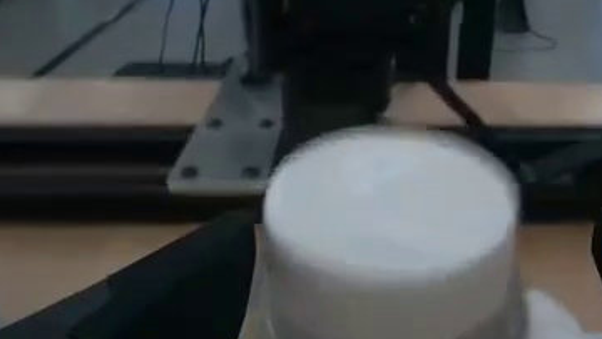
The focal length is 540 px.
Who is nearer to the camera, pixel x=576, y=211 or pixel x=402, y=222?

pixel x=402, y=222

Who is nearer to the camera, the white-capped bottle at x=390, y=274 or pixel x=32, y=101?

white-capped bottle at x=390, y=274

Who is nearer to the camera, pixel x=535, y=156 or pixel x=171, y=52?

pixel x=535, y=156

